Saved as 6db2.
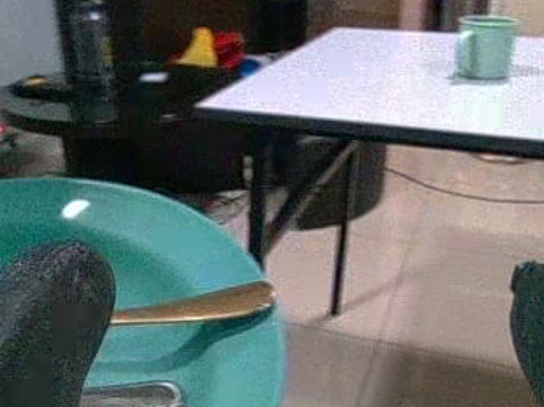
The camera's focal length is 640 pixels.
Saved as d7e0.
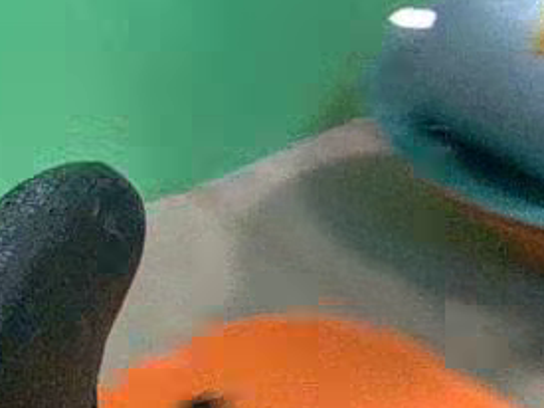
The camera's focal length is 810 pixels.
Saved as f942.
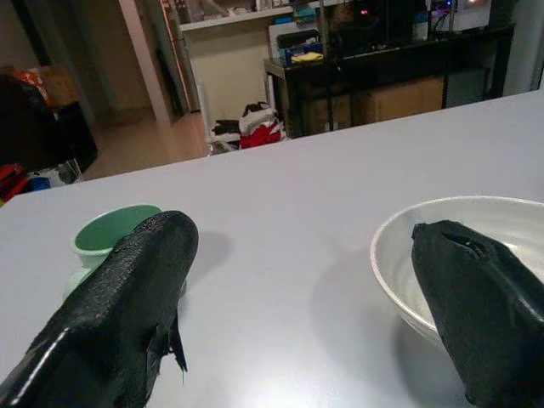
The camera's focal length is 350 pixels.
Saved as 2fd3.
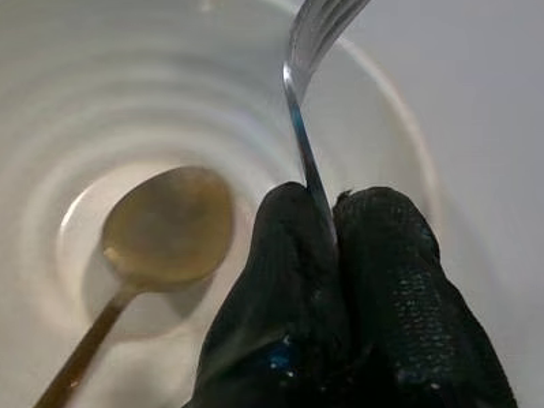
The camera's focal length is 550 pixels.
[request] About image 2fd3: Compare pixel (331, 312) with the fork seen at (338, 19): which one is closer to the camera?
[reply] Pixel (331, 312).
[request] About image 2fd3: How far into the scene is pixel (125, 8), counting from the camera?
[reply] 0.180 m.
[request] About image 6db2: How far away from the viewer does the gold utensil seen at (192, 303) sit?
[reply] 0.201 m.
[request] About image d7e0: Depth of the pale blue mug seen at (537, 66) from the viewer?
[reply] 0.300 m.
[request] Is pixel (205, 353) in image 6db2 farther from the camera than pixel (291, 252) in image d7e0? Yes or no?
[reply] No.
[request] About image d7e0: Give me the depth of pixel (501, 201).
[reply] 0.305 m.
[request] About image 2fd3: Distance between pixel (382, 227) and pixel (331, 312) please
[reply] 0.017 m.
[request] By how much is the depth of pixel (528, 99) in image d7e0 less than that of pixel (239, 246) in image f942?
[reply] 0.094 m.
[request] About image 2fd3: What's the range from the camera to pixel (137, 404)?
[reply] 0.155 m.
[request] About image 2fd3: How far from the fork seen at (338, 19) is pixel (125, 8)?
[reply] 0.083 m.
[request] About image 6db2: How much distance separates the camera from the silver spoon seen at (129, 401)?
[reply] 0.184 m.
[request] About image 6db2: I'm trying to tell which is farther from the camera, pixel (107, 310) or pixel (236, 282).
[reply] Pixel (236, 282).
